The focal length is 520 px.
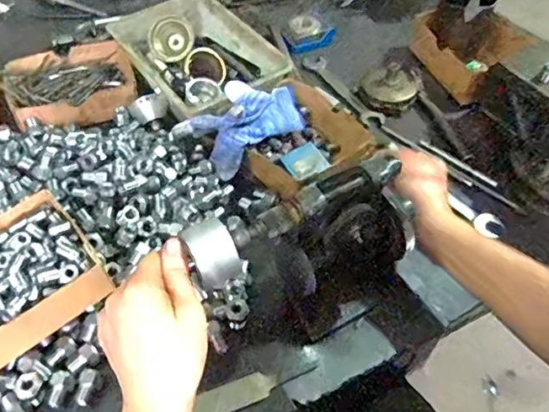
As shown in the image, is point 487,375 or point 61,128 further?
point 487,375

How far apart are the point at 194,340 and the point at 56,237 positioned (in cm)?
20.1

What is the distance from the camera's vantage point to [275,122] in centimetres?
66.1

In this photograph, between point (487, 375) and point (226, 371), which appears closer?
point (226, 371)

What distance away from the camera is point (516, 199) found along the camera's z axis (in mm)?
681

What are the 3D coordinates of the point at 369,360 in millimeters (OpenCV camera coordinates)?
(90, 148, 516)

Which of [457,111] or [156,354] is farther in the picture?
[457,111]

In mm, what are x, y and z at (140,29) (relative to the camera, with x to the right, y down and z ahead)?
(-208, -271, 767)

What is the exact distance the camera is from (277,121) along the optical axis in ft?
2.174

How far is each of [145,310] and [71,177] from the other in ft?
1.071

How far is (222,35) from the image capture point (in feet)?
2.618

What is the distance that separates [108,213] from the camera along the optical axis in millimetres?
550

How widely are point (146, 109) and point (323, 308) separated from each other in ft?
1.163

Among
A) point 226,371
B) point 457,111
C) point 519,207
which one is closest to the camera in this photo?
point 226,371

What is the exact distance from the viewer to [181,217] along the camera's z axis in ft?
1.837

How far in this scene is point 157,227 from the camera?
0.548 metres

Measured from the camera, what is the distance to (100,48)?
2.451 feet

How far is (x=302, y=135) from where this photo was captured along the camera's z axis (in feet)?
2.232

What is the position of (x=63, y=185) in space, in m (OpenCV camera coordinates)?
(-0.249, -0.024, 0.586)

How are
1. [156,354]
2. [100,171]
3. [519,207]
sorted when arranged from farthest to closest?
[519,207] > [100,171] > [156,354]

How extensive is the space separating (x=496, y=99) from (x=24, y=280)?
23.55 inches

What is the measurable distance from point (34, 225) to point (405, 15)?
29.17 inches

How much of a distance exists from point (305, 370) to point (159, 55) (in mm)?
513
